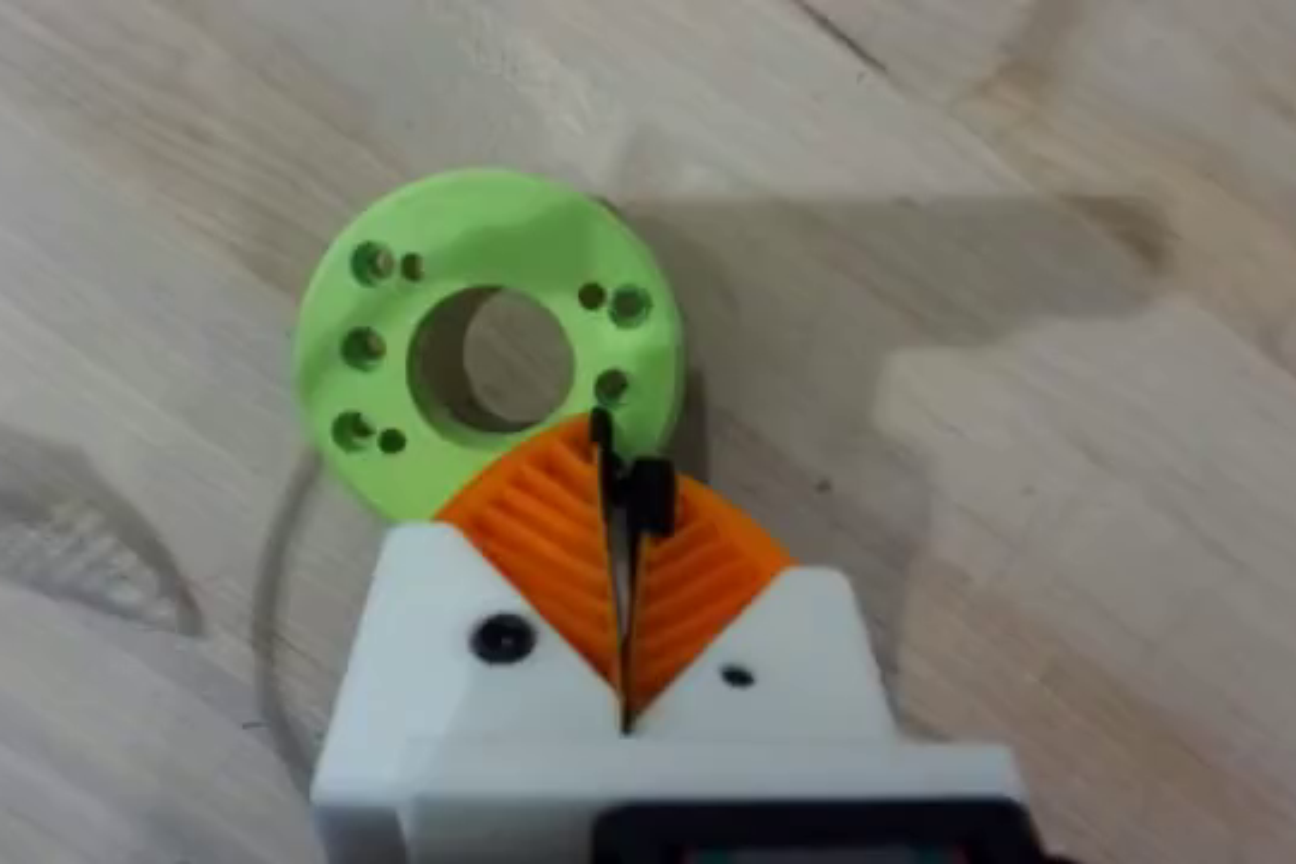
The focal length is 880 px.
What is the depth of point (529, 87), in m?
0.224
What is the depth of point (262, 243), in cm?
23.3
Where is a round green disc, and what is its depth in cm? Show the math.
Position in the image: (478, 229)
Endpoints: (297, 386), (664, 279)
Apparent size = sqrt((664 - 297)^2 + (386 - 279)^2) = 382 px
True size ≈ 8.4 cm
Distance from the camera = focal length * true size / apparent size = 880 * 8.4 / 382 = 19.4 cm
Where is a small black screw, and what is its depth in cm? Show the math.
Position in the image: (505, 637)
Endpoints: (471, 638), (536, 638)
Apparent size = 536 - 471 = 65 px
True size ≈ 1.0 cm
Distance from the camera = focal length * true size / apparent size = 880 * 1.0 / 65 = 13.5 cm
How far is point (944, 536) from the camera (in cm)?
23.8
